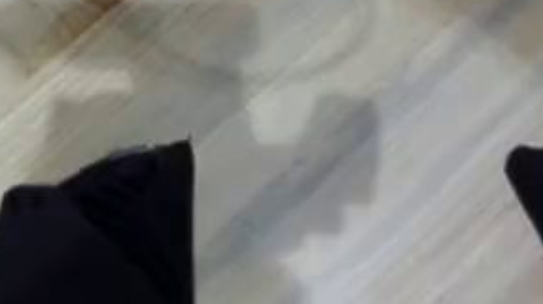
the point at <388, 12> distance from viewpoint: 0.42 metres
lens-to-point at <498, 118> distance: 0.44 metres
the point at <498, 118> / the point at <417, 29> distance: 0.08 metres
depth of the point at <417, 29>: 0.42 metres
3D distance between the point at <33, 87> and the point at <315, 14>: 0.17 metres
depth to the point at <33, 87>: 0.37 metres
